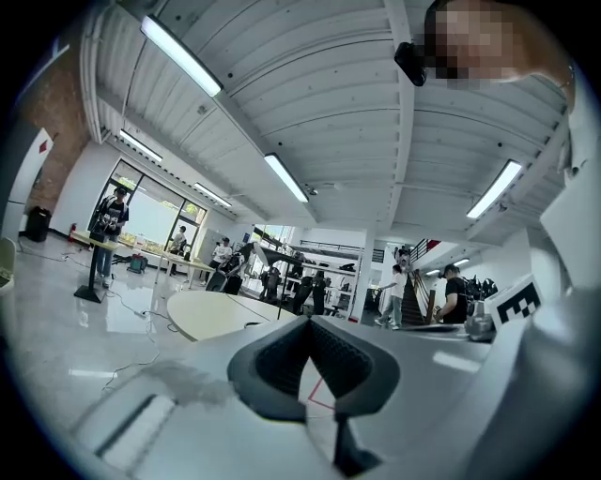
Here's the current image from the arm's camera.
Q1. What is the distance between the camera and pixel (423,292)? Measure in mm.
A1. 3869 millimeters

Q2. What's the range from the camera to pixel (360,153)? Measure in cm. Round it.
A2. 143 centimeters

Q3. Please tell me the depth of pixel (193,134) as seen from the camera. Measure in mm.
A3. 1485 millimeters

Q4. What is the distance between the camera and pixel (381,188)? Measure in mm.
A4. 1886 millimeters

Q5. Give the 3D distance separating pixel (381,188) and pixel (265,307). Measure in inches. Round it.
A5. 85 inches

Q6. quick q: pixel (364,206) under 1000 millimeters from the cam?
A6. no

